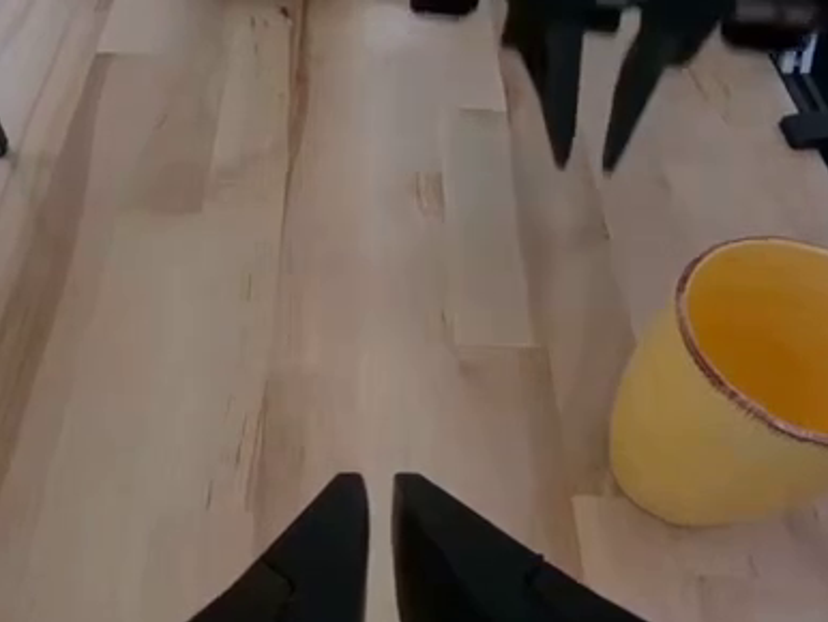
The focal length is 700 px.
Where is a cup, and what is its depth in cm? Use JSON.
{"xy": [790, 382], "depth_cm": 27.7}
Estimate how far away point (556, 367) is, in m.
0.348
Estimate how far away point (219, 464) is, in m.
0.315
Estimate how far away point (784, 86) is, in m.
0.480
